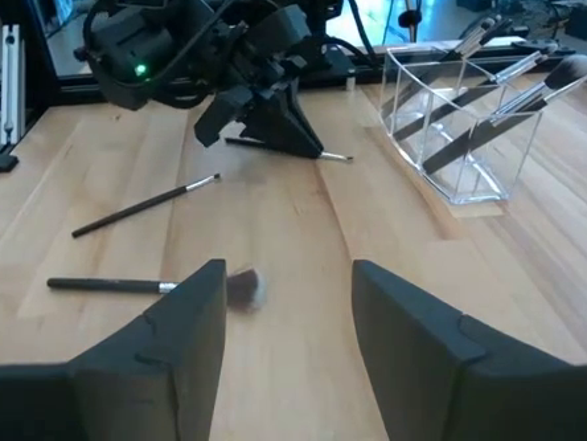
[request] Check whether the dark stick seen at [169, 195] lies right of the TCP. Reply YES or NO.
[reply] NO
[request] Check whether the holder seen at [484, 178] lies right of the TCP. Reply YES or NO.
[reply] YES
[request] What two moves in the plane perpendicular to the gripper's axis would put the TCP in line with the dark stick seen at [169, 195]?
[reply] Left by 8.5 cm and down by 7.0 cm
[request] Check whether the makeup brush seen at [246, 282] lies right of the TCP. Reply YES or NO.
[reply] NO
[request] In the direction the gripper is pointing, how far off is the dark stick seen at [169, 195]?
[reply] Around 26.3 cm
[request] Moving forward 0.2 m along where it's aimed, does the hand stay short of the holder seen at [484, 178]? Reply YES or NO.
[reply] YES
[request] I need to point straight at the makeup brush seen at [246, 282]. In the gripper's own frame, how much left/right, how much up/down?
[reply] Left by 1.5 cm and down by 9.7 cm
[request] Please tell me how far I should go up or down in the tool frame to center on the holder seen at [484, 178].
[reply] Down by 5.5 cm
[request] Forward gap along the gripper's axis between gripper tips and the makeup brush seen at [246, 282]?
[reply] Around 16.0 cm
